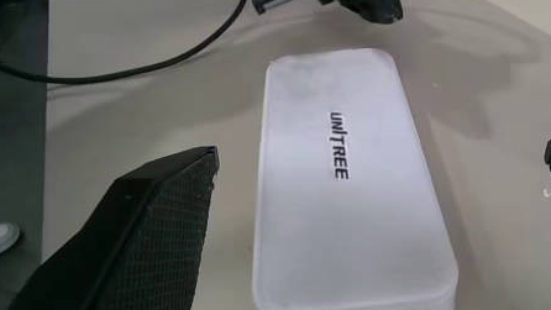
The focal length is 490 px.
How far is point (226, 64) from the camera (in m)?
0.379
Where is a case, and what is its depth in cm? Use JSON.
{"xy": [349, 196], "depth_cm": 23.0}
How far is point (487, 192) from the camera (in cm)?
25.8
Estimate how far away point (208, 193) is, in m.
0.097
